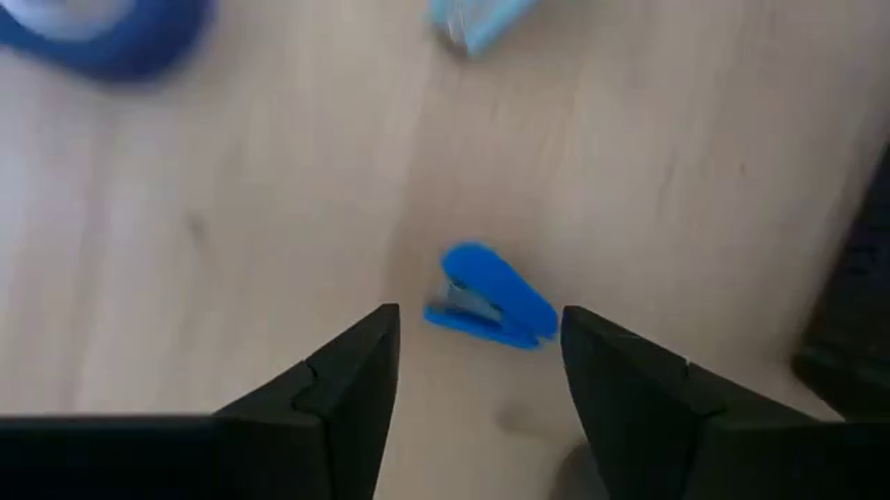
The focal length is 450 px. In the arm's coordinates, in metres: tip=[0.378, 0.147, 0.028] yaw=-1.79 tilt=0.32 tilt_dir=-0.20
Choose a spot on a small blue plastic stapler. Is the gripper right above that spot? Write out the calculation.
Small blue plastic stapler: at (490, 297)
Spot straight below the gripper: (477, 304)
Offset right in the picture ~ 0.002 m
Offset up in the picture ~ 0.003 m
Picture right, in the arm's axes = (cos(yaw), sin(yaw)) = (cos(-1.79), sin(-1.79)) = (-0.217, -0.976)
Picture up, in the arm's axes = (-sin(yaw), cos(yaw)) = (0.976, -0.217)
Move = offset right * picture right + offset up * picture up = 0.002 * (-0.217, -0.976) + 0.003 * (0.976, -0.217) = (0.002, -0.003) m
Goal = tip + move = (0.378, 0.147) + (0.002, -0.003) = (0.380, 0.144) m
Distance to move = sqrt(0.002**2 + (-0.003)**2) = 0.004 m
Lined up (within 0.02 m)? 0.004 < 0.02, so yes
